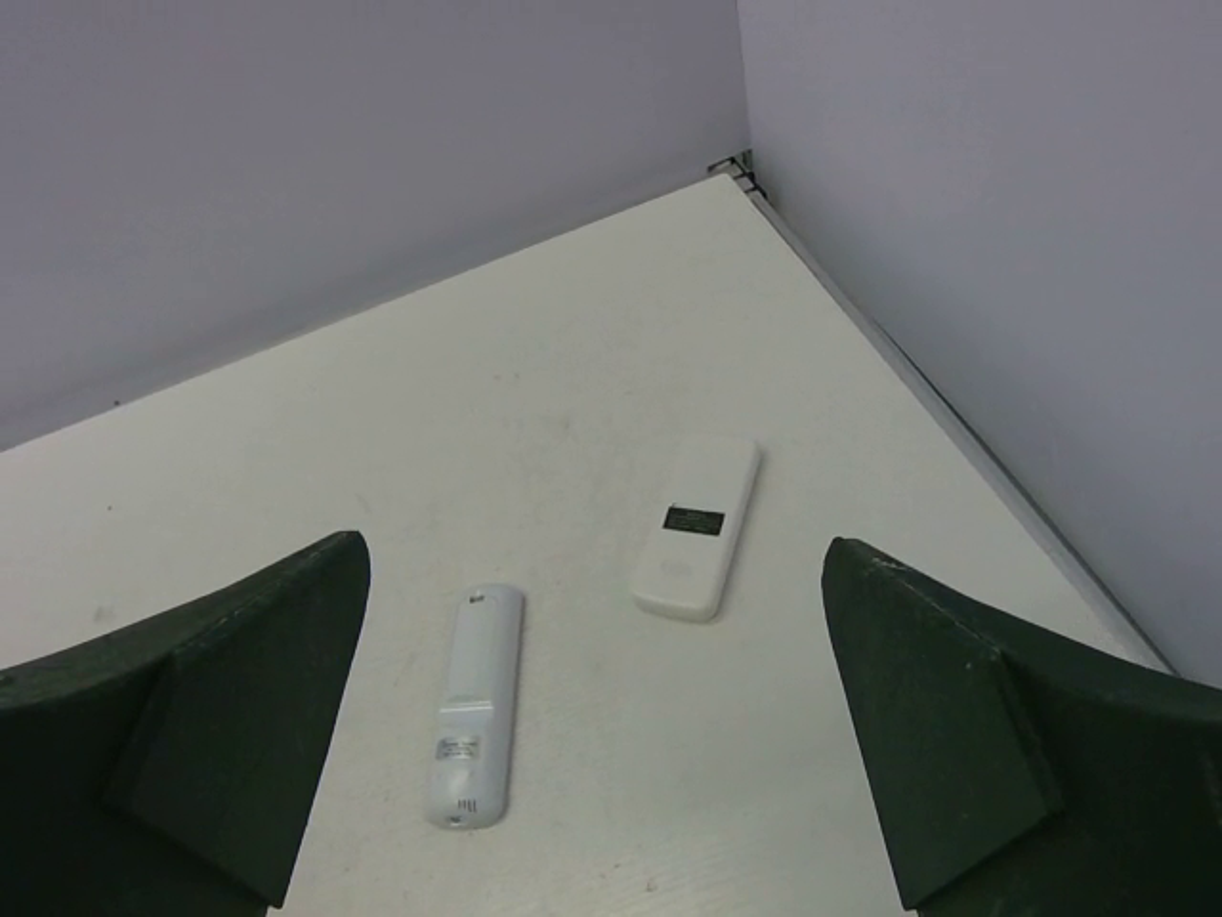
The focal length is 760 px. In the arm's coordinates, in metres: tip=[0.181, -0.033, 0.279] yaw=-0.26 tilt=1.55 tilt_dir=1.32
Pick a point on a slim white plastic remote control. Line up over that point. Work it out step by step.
Slim white plastic remote control: at (468, 784)
Spot straight below the gripper: (744, 853)
Gap right in the image: about -0.140 m
Gap up in the image: about 0.035 m
Image right, in the arm's axes = (cos(yaw), sin(yaw)) = (cos(-0.26), sin(-0.26)) = (0.966, -0.257)
Image up, in the arm's axes = (-sin(yaw), cos(yaw)) = (0.257, 0.966)
Move = gap right * image right + gap up * image up = -0.140 * (0.966, -0.257) + 0.035 * (0.257, 0.966) = (-0.126, 0.070) m
New position = tip + move = (0.181, -0.033) + (-0.126, 0.070) = (0.055, 0.037) m
Length of the move = sqrt((-0.126)^2 + 0.070^2) = 0.144 m
Already lined up (within 0.02 m)? 0.144 >= 0.02, so no
